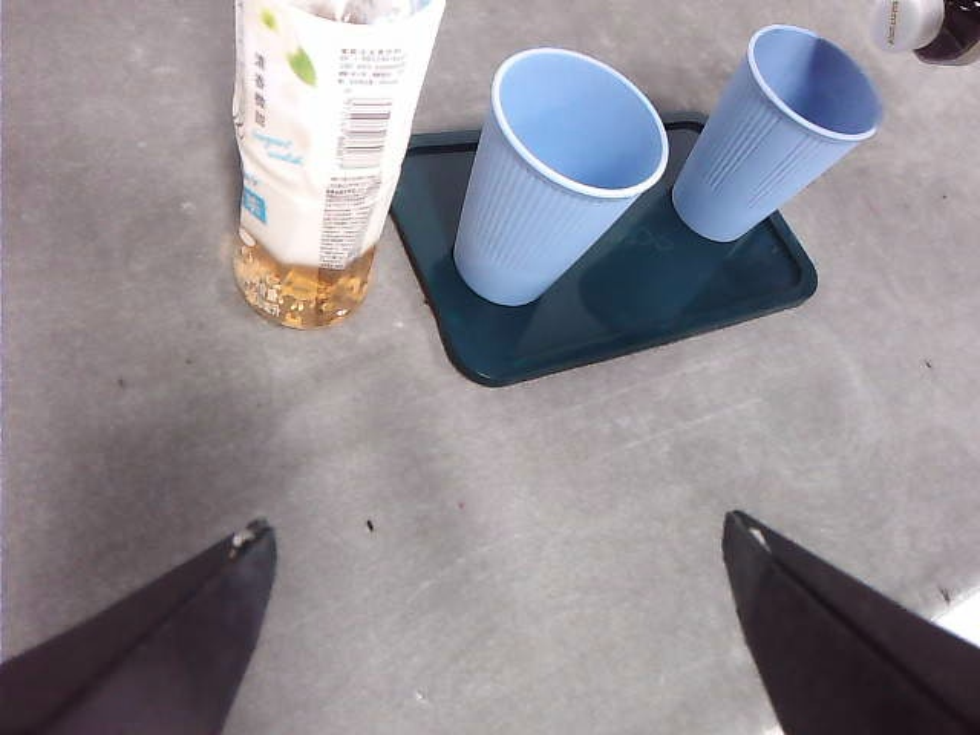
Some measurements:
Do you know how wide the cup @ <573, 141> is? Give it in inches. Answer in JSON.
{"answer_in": 2.9}
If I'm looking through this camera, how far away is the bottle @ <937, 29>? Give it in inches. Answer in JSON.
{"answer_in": 15.2}
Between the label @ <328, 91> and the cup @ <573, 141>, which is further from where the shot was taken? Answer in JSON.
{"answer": "cup"}
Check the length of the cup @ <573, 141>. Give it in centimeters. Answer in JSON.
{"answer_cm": 11.9}
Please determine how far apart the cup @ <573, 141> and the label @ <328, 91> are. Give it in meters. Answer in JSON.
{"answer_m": 0.162}
